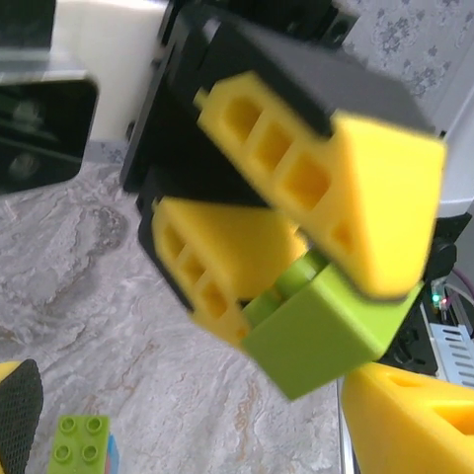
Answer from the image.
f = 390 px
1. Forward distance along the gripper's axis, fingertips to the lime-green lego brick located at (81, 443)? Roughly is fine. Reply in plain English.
Along the gripper's pointing direction, the lime-green lego brick located at (81, 443) lies ahead of the fingertips by 85 mm.
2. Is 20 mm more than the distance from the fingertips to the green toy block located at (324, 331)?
No
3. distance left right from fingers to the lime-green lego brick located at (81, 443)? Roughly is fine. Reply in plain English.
Measured sideways from the fingers, the position of the lime-green lego brick located at (81, 443) is 64 mm left.
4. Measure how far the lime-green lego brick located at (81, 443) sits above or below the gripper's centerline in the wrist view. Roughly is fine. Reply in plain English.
For the arm to point straight at the lime-green lego brick located at (81, 443), its up/down shift in the gripper's own frame is 139 mm down.
